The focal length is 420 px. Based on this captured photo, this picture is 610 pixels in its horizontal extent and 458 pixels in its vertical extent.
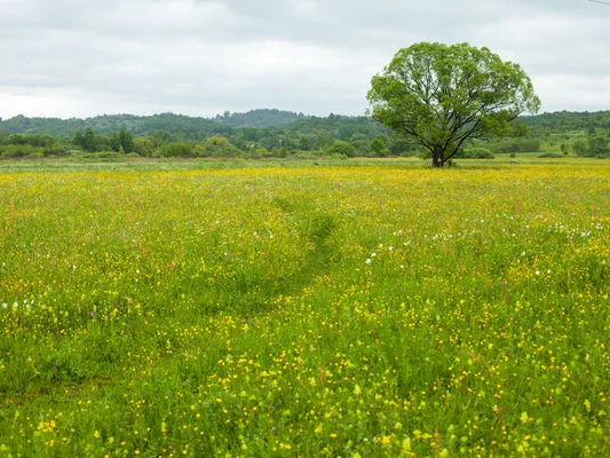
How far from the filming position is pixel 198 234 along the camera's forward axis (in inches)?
459

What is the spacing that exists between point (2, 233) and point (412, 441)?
487 inches

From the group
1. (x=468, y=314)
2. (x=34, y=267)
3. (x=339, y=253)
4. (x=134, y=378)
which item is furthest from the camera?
(x=339, y=253)

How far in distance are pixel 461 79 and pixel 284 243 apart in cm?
3974

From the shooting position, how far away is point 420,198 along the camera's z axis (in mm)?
18102

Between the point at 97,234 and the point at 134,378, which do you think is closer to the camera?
the point at 134,378

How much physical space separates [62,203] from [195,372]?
567 inches

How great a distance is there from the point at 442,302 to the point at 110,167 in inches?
1744

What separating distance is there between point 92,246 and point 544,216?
12.8m

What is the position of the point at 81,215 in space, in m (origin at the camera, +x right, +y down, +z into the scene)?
(-7.71, -0.45, 14.39)

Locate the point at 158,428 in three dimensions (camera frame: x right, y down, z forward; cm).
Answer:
(-156, 213, 444)

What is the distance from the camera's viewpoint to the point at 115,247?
33.9 feet

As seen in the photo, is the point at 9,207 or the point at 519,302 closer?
the point at 519,302

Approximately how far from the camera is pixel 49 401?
518 cm

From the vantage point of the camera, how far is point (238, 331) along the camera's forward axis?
22.5 feet

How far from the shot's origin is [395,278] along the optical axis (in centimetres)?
846

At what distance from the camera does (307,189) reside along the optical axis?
21.9m

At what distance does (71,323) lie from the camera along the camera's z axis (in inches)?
274

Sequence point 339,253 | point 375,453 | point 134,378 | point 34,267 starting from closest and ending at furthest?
point 375,453 → point 134,378 → point 34,267 → point 339,253

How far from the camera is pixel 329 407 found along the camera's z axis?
14.6 ft

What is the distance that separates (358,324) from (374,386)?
1.73m

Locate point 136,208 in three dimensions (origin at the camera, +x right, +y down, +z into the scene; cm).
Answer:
(-632, -75, 1563)
